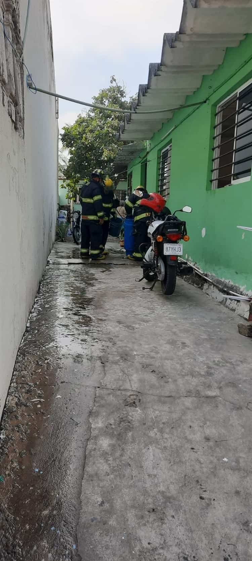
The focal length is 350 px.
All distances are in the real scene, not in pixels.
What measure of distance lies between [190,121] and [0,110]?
187 inches

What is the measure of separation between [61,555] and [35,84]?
4419mm

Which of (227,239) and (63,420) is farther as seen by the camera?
(227,239)

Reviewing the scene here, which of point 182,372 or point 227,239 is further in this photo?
point 227,239

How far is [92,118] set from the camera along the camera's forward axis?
1644cm

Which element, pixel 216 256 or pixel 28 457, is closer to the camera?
pixel 28 457

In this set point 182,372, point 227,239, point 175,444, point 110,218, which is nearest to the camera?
point 175,444

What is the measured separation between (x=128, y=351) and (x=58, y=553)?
1.64 meters

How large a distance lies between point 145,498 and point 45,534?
412 millimetres

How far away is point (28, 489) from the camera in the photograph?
1.44 m

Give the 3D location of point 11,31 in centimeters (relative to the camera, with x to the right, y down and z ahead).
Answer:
(-71, -156, 217)

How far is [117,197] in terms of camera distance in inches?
655

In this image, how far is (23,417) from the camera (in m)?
1.90

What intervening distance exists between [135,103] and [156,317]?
4.93m

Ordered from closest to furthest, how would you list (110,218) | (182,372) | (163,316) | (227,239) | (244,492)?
(244,492) < (182,372) < (163,316) < (227,239) < (110,218)

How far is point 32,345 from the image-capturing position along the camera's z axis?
9.22 ft

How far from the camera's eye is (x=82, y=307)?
3.94 metres

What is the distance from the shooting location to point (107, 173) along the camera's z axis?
51.7 feet

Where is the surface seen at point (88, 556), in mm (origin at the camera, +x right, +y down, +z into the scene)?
(-129, 951, 1193)

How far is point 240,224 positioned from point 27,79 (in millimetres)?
2670

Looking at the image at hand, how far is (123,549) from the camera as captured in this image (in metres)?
1.22

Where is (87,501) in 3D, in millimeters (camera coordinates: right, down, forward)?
(-155, 897, 1405)

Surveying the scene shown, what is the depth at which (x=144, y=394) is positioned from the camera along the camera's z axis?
216 cm
